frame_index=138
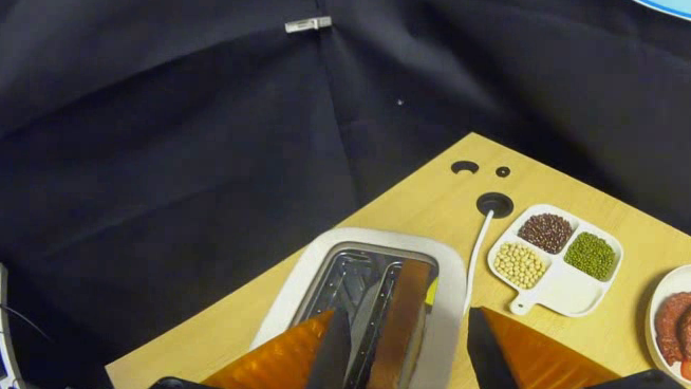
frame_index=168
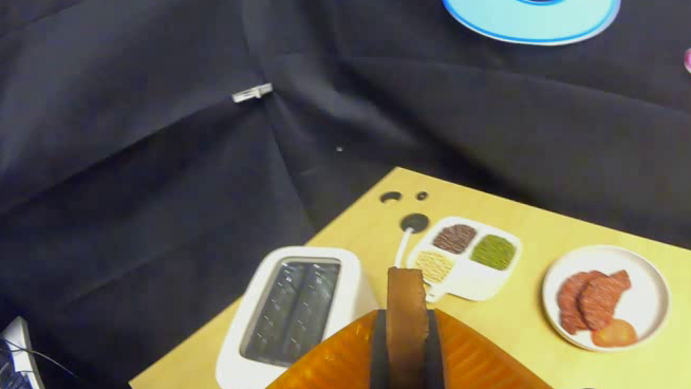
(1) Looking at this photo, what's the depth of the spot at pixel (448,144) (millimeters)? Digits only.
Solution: 720
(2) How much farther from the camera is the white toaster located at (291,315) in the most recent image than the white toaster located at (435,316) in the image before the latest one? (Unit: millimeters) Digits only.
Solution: 135
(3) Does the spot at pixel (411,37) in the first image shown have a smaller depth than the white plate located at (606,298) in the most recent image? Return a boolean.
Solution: False
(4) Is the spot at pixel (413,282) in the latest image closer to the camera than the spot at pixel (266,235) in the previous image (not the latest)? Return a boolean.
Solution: True
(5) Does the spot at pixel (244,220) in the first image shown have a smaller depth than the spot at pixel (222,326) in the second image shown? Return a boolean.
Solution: False
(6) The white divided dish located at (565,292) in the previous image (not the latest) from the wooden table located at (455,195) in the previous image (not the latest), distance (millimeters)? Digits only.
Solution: 243
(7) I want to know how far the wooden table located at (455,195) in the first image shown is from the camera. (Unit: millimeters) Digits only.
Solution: 515
